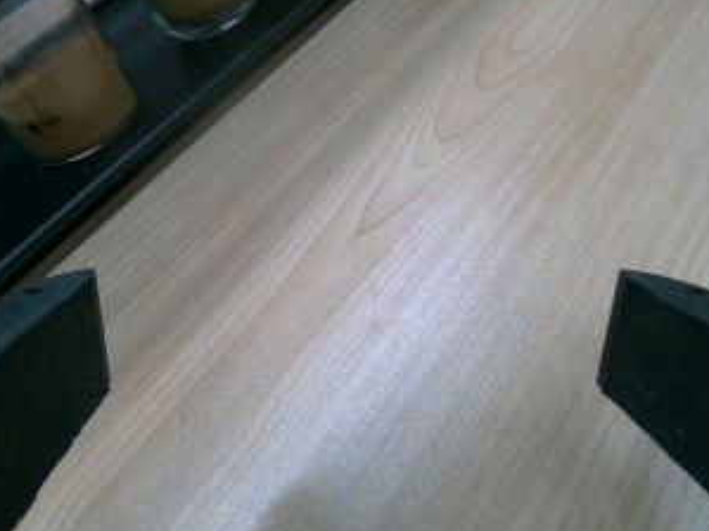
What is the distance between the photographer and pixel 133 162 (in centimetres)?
17.0

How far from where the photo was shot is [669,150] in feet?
0.430

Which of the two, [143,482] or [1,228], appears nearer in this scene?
[143,482]

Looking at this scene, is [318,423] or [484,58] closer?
[318,423]

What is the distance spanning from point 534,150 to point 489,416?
0.247ft

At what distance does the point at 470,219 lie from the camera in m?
0.131

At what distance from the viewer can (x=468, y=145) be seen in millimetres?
149

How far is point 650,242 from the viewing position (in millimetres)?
116

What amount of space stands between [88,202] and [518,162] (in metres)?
0.131

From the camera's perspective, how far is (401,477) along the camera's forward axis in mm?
95

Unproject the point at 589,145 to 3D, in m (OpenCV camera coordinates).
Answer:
(0.059, -0.031, 0.138)

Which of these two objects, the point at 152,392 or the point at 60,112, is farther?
the point at 60,112

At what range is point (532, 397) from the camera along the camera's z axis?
100 mm

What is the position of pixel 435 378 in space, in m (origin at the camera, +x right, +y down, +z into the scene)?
(0.016, 0.023, 0.106)

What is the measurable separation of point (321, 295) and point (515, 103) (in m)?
0.083

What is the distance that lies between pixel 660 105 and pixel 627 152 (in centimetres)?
2.0

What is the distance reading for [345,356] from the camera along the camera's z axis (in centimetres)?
11.4

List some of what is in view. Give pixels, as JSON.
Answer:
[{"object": "glass jar", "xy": [39, 74]}]
